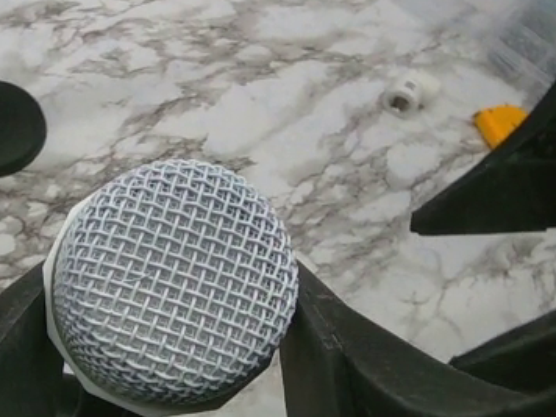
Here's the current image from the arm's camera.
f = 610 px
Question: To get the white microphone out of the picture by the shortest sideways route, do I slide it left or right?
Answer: Left

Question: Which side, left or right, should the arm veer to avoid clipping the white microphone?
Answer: Right

